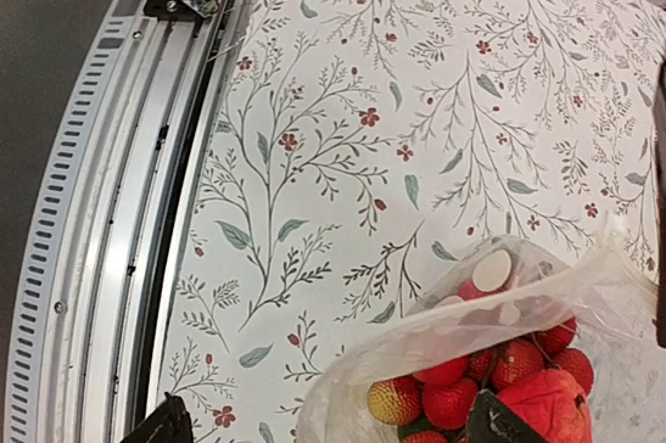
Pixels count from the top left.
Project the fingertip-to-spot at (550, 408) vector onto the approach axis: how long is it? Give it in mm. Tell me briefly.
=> Roughly 45 millimetres.
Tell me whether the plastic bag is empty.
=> No, it isn't.
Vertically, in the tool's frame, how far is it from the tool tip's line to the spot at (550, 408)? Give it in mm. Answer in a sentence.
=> The spot at (550, 408) is 75 millimetres down.
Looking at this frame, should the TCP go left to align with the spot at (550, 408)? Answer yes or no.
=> no
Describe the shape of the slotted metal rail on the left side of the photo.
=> It is a long strip that curves in a gentle arc.
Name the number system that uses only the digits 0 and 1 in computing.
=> Binary
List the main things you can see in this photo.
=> There is a clear plastic bag of red and yellowish round fruit, a white surface with a floral pattern, a curved metal rail, and dark gripper parts at the edge.
